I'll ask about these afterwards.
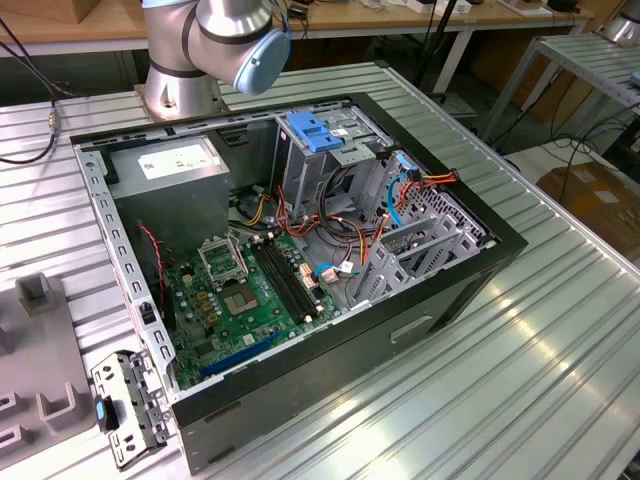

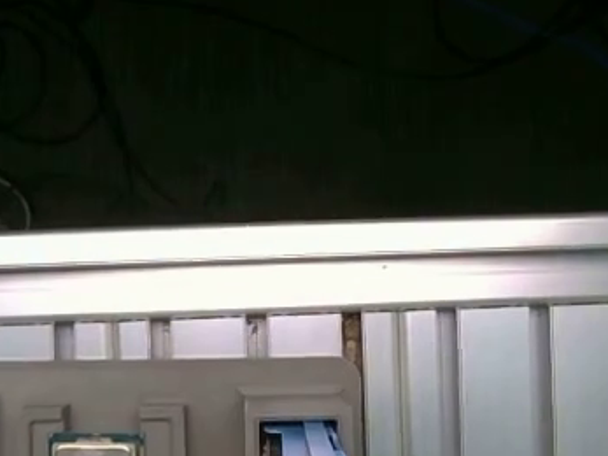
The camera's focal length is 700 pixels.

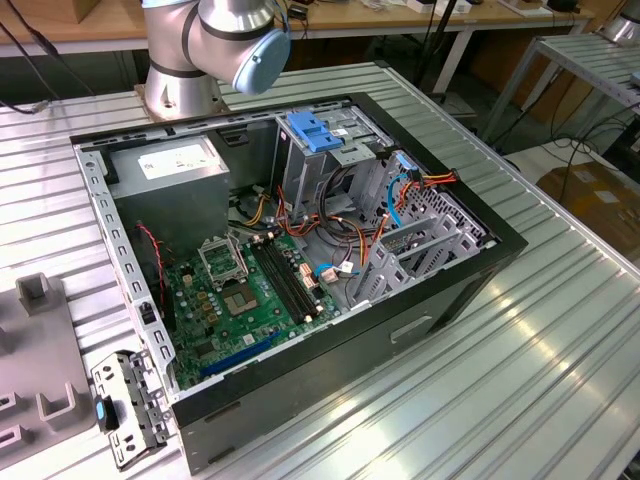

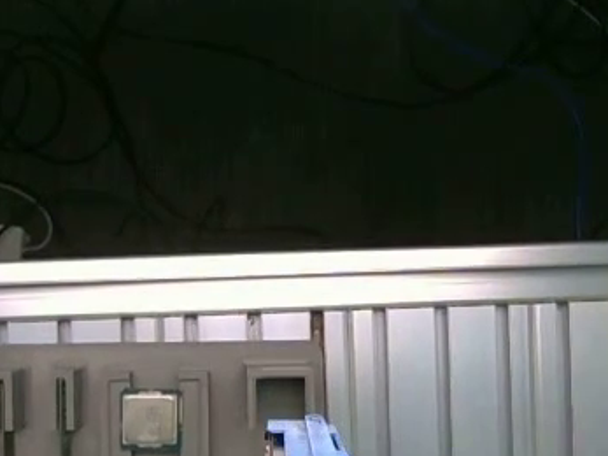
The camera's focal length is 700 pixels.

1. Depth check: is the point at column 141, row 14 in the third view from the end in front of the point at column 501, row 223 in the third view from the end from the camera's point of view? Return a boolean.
false
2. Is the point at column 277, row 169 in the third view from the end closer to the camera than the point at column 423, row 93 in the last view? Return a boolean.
true
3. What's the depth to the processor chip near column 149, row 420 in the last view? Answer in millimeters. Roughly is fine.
401
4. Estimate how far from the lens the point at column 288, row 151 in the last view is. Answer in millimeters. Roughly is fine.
1295
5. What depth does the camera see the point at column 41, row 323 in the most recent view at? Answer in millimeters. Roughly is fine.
422
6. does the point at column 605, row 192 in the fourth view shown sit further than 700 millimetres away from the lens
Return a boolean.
true
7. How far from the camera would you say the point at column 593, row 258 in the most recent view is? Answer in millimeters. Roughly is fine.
451
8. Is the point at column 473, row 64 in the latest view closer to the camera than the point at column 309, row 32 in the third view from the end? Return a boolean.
false
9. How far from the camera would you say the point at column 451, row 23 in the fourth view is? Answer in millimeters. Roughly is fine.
1343
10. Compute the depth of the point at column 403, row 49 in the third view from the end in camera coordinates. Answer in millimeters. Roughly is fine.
1164
